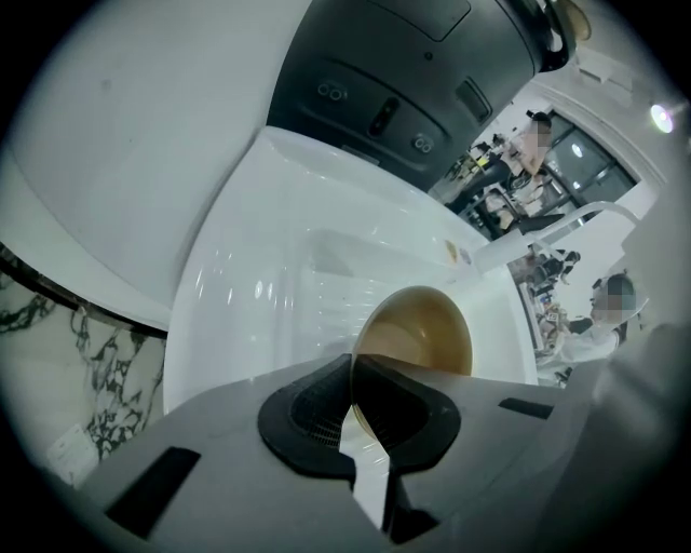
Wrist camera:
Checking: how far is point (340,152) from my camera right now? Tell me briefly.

The scene depth at point (340,152) is 17.2 centimeters.

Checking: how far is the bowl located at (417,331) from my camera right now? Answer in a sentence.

The scene depth at the bowl located at (417,331) is 14.4 centimeters.

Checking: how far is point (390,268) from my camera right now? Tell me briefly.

The scene depth at point (390,268) is 19.8 centimeters.

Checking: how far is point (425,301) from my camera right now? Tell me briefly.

The scene depth at point (425,301) is 13.5 centimeters.

